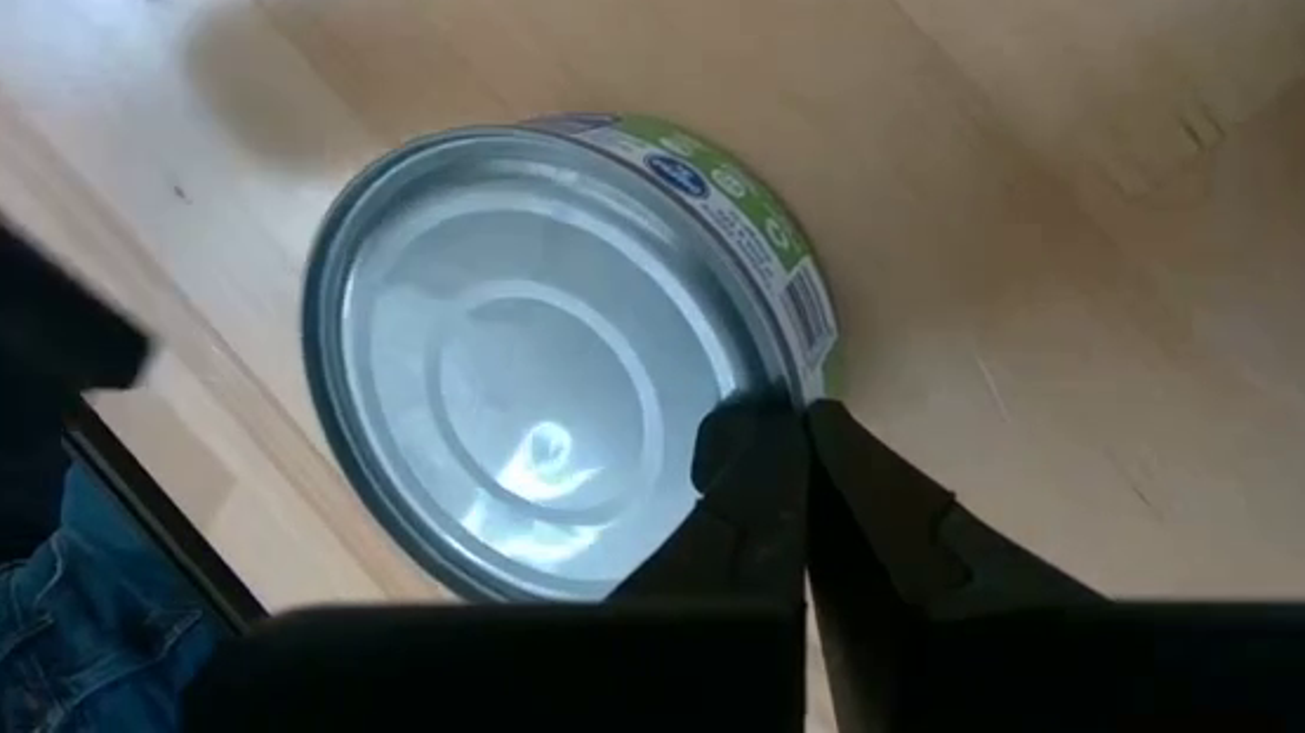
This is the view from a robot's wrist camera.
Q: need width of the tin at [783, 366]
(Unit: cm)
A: 8.2 cm
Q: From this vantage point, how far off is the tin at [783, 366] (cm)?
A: 9.9 cm
